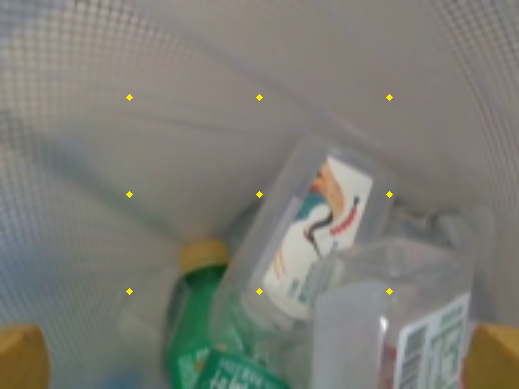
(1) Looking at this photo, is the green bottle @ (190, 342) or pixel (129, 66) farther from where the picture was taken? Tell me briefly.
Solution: the green bottle @ (190, 342)
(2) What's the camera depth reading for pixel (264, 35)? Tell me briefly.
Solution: About 6.1 inches.
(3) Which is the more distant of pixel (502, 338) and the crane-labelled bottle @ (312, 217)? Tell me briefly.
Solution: That's the crane-labelled bottle @ (312, 217).
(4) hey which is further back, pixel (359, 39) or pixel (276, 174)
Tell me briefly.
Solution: I'd go with pixel (276, 174).
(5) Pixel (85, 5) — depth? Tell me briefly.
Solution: I'd estimate 5.0 inches.
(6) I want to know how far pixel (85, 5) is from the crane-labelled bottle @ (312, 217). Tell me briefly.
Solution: Looks like 5.5 inches.
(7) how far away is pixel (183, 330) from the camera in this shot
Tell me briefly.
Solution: That's 10.4 inches.
